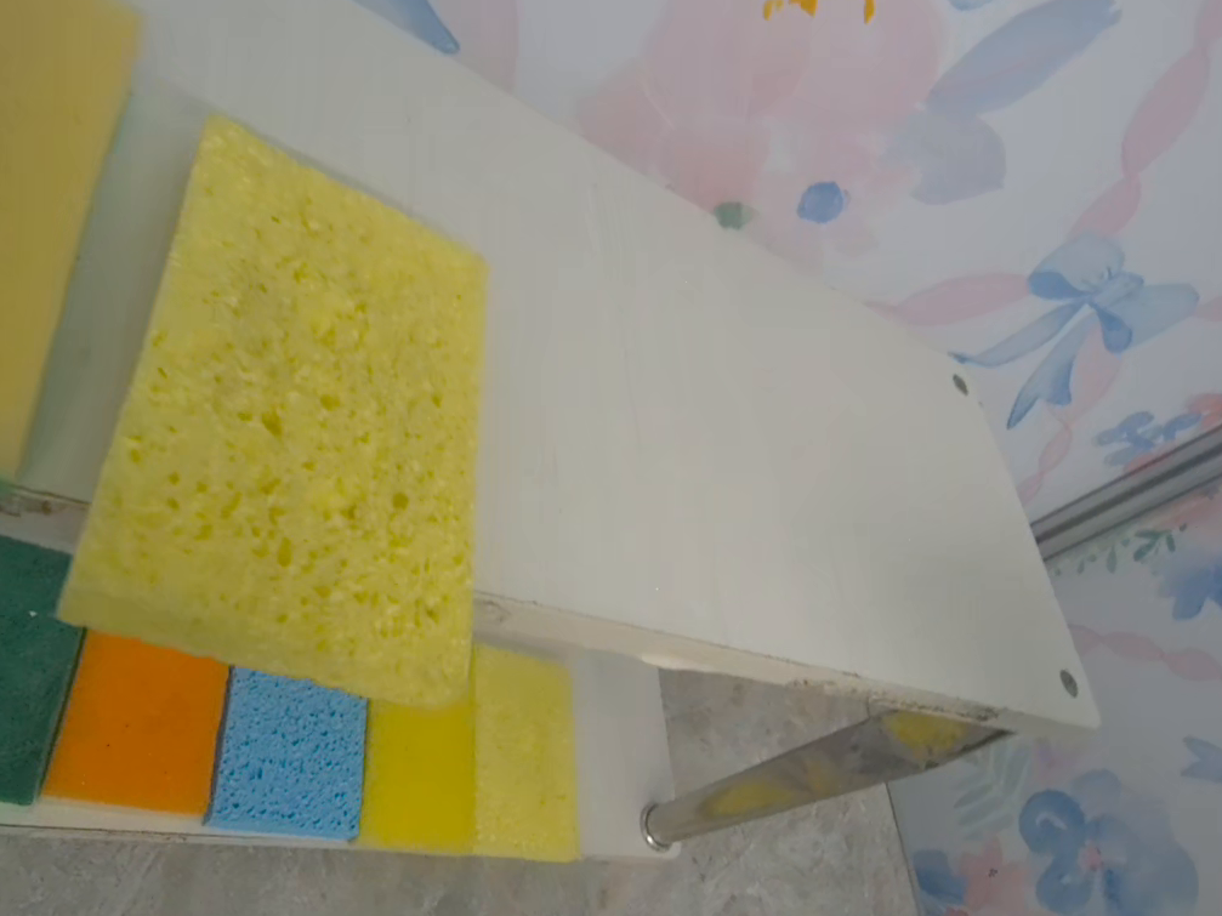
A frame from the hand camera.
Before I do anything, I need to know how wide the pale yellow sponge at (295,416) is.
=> 0.075 meters.
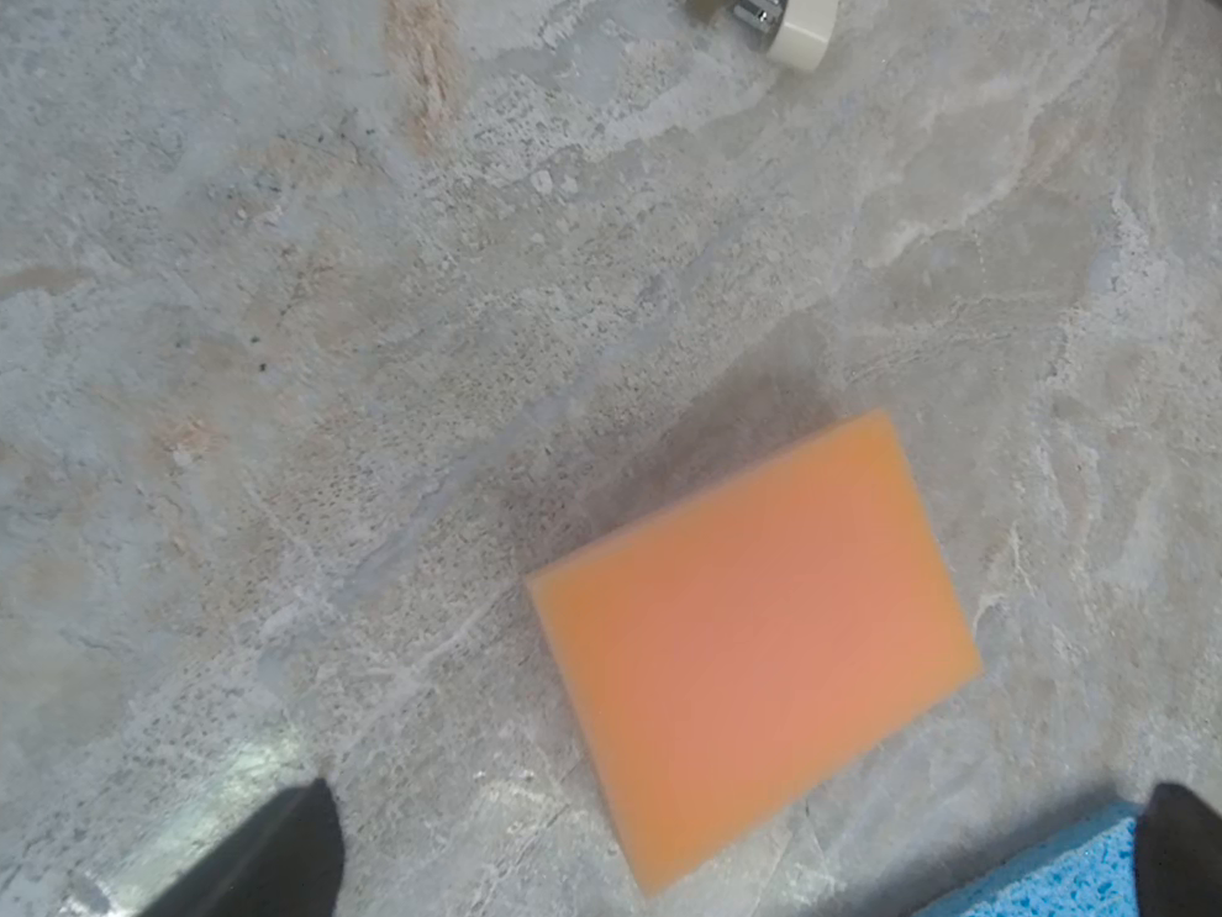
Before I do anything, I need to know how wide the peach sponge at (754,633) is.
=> 0.099 meters.
